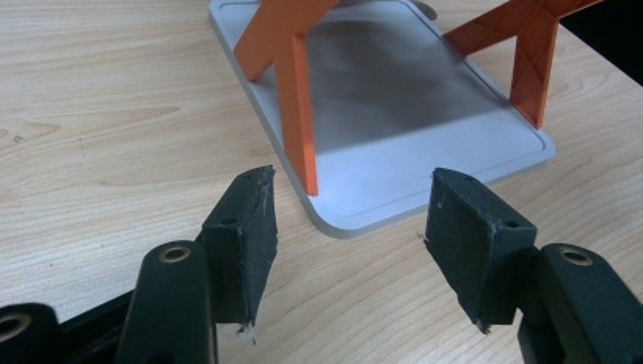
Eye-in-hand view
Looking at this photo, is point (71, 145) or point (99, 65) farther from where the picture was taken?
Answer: Between point (99, 65) and point (71, 145), the one that lies farther from the camera is point (99, 65).
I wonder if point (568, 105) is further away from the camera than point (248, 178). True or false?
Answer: True.
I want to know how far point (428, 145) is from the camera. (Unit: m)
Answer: The distance between the lens and point (428, 145) is 0.268 m.
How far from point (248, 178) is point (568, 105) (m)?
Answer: The direct distance between point (568, 105) and point (248, 178) works out to 0.411 m.
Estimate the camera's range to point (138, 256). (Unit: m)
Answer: In camera coordinates, point (138, 256) has a depth of 0.177 m.
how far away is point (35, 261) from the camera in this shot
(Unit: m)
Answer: The distance from the camera to point (35, 261) is 0.165 m.
